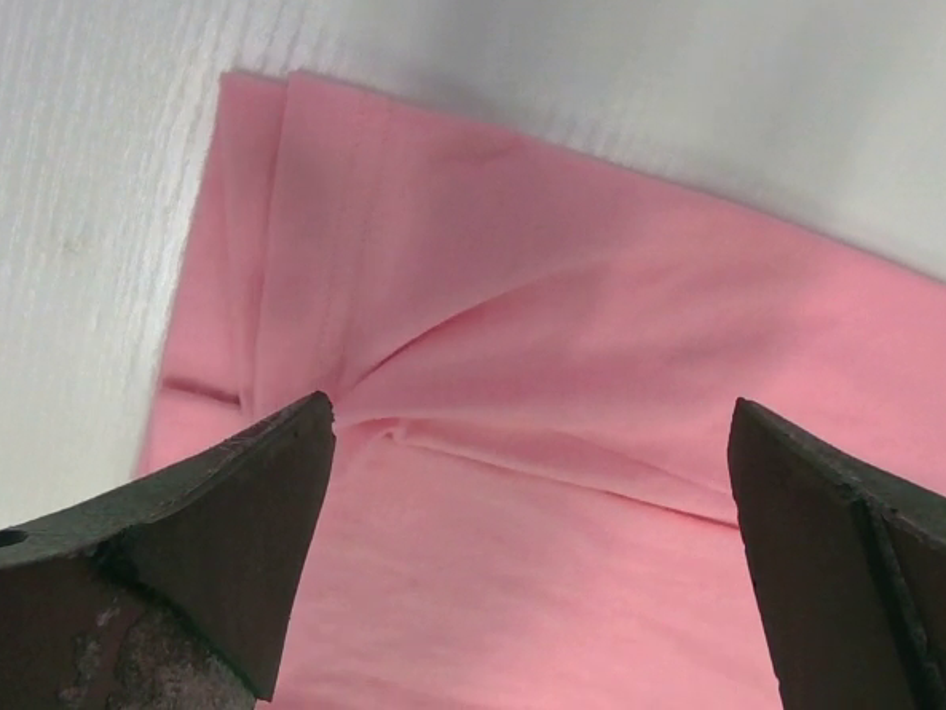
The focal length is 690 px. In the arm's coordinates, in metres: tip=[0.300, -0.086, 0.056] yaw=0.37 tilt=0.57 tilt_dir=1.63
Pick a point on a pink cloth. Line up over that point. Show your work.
Pink cloth: pixel (533, 307)
Spot straight below the gripper: (494, 337)
Gap right in the picture ≈ 0.011 m
Gap up in the picture ≈ 0.009 m
Picture right, in the arm's axes = (cos(yaw), sin(yaw)) = (cos(0.37), sin(0.37)) = (0.932, 0.362)
Picture up, in the arm's axes = (-sin(yaw), cos(yaw)) = (-0.362, 0.932)
Move = gap right × picture right + gap up × picture up = 0.011 × (0.932, 0.362) + 0.009 × (-0.362, 0.932) = (0.007, 0.012) m
New position = tip + move = (0.300, -0.086) + (0.007, 0.012) = (0.307, -0.074) m
Length of the move = √(0.007² + 0.012²) = 0.014 m
Already lined up (within 0.02 m)? 0.014 < 0.02, so yes
